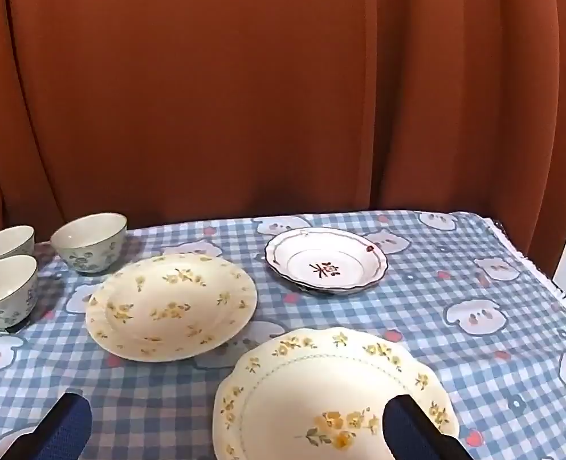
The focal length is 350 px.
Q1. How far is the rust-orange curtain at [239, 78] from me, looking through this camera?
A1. Maybe 549 mm.

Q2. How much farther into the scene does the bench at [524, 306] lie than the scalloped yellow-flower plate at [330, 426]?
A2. Just about 195 mm.

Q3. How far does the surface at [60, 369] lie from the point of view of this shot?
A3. About 312 mm.

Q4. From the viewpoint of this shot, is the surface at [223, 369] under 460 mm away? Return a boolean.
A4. true

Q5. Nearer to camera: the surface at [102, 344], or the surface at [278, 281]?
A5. Looks like the surface at [102, 344].

